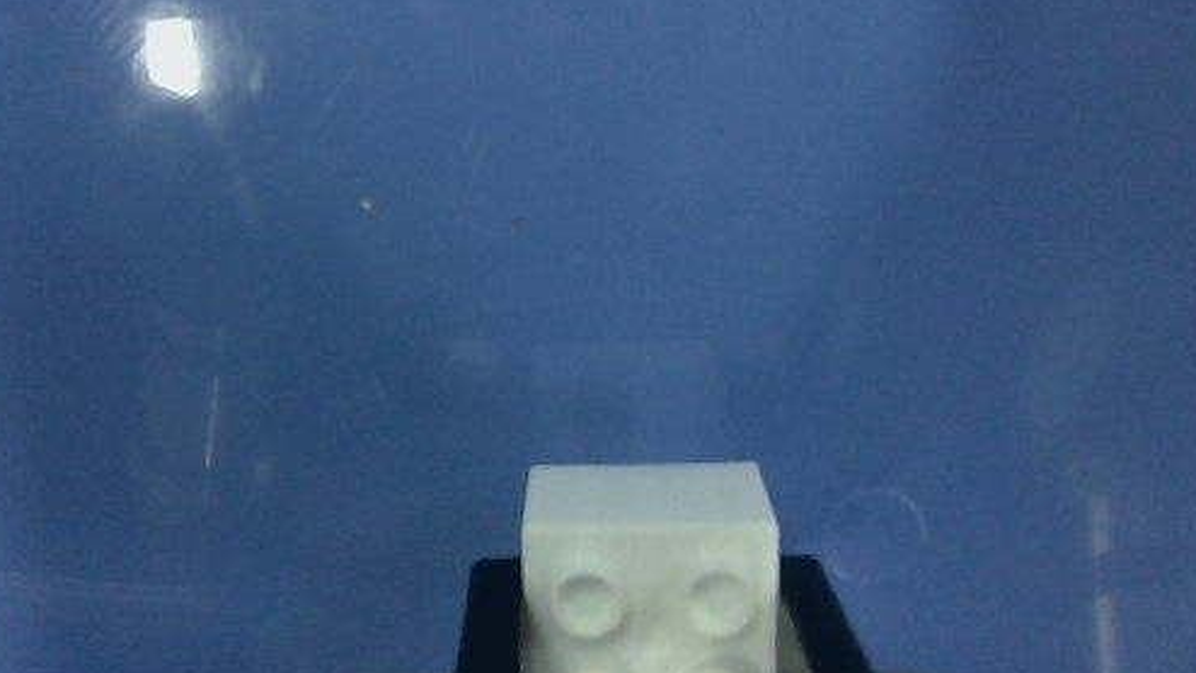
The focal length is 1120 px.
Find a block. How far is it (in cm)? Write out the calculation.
Position in the image: (650, 560)
Endpoints: (526, 608), (775, 608)
Size in pixels = 775 - 526 = 249 px
Actual size ~ 3.2 cm
Depth = focal length * actual size / size in pixels = 1120 * 3.2 / 249 = 14.4 cm
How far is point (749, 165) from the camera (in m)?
0.163
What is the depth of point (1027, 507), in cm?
17.6
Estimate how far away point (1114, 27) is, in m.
0.158
